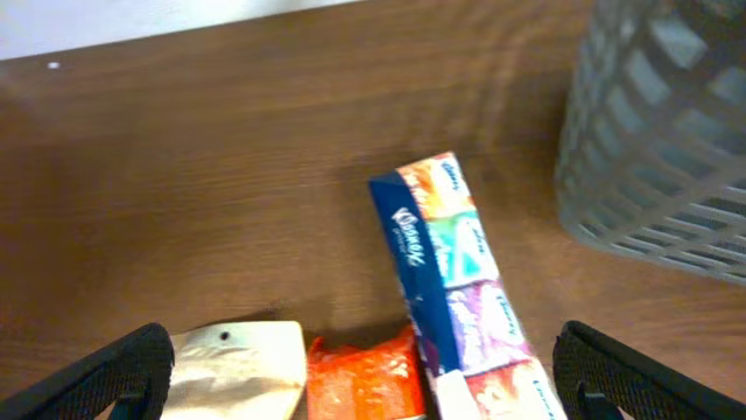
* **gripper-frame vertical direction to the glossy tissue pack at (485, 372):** Down
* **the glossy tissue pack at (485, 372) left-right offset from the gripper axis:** Right 7.0cm
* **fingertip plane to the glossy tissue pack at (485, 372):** 9.8cm
